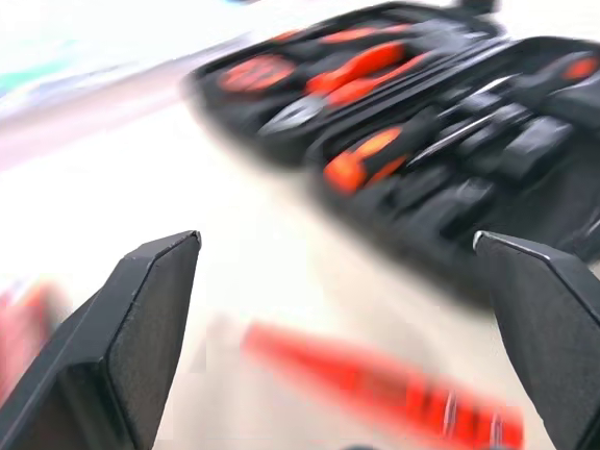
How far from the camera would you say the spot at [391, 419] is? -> 13.2cm.
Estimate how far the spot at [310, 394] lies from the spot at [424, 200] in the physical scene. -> 9.9cm.
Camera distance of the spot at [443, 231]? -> 17.6cm.
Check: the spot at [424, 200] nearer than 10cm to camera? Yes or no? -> No.
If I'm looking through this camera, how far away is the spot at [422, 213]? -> 17.9cm.
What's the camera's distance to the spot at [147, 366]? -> 7.1cm.
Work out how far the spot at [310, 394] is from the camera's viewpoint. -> 14.5cm.
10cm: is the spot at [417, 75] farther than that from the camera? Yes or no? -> Yes.
